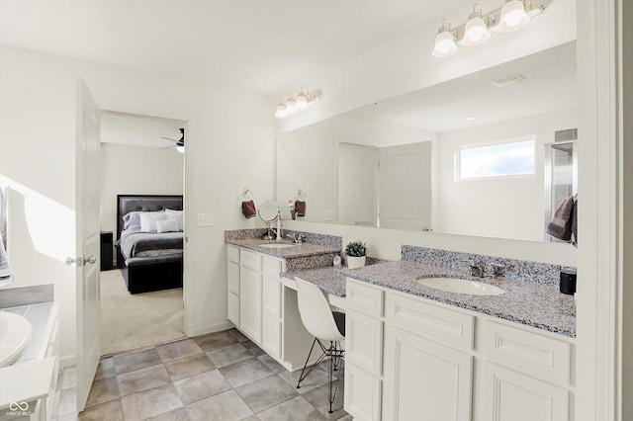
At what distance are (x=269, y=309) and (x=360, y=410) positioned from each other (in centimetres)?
106

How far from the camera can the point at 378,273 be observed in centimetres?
179

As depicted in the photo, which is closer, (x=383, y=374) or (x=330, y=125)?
(x=383, y=374)

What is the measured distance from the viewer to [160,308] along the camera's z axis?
3.95 meters

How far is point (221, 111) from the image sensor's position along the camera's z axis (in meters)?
3.25

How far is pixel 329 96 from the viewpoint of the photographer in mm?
2859

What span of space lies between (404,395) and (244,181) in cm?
248

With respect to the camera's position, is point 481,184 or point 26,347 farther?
point 481,184

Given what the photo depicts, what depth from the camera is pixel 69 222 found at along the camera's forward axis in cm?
260

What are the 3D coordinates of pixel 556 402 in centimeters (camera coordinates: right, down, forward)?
(76, 61, 105)

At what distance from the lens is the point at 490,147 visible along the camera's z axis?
182 centimetres

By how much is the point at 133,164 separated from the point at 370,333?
6.49 m

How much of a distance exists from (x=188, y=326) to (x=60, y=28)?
252 cm

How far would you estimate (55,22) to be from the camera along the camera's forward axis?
208 cm

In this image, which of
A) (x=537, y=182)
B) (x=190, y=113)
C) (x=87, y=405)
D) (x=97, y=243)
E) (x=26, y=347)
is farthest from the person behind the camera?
(x=190, y=113)

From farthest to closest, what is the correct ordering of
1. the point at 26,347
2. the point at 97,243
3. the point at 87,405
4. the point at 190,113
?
the point at 190,113 > the point at 97,243 > the point at 87,405 > the point at 26,347

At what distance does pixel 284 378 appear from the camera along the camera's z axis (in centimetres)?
239

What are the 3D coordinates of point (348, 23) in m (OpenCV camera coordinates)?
(0.20, -1.19, 2.11)

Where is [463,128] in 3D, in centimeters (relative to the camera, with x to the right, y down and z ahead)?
(85, -47, 192)

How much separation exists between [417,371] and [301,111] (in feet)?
8.09

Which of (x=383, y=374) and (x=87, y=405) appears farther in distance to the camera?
(x=87, y=405)

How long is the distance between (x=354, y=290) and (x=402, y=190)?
847mm

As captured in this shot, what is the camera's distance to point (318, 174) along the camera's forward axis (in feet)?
10.0
